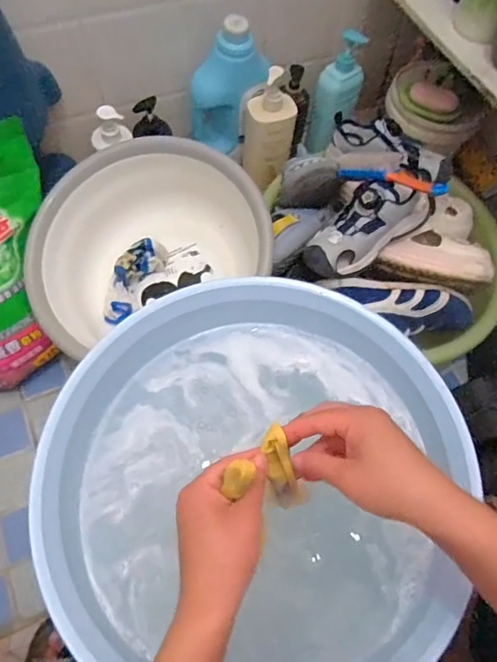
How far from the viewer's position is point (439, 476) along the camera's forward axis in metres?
0.317

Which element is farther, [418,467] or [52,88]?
[52,88]

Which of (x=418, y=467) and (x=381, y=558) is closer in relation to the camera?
(x=418, y=467)

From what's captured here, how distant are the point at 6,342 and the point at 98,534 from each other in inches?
14.19

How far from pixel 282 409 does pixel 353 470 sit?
17.3 cm

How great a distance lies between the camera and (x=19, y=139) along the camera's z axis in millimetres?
667

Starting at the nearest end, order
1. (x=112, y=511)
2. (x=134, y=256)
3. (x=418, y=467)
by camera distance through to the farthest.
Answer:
(x=418, y=467) < (x=112, y=511) < (x=134, y=256)

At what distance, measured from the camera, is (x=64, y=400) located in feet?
1.434

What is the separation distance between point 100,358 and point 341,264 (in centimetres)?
33.5

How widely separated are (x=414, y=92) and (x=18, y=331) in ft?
2.536

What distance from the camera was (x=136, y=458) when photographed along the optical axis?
1.534 feet

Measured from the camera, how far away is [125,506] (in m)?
0.447

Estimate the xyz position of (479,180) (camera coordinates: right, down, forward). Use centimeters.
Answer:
(47.4, -30.9, 96.6)

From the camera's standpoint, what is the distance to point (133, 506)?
44.7 cm

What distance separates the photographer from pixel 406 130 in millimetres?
878

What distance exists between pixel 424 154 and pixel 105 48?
1.761 ft

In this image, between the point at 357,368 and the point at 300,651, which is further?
the point at 357,368

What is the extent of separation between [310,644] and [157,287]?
550 millimetres

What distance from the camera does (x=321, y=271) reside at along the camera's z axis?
0.631 m

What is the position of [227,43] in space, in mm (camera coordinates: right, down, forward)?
(-32, -443, 735)

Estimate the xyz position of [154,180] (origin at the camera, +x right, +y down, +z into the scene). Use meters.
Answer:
(-0.148, -0.237, 0.752)

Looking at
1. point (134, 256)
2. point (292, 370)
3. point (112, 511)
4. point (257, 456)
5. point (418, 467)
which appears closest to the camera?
point (418, 467)

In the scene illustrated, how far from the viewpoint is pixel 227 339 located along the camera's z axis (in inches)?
21.09
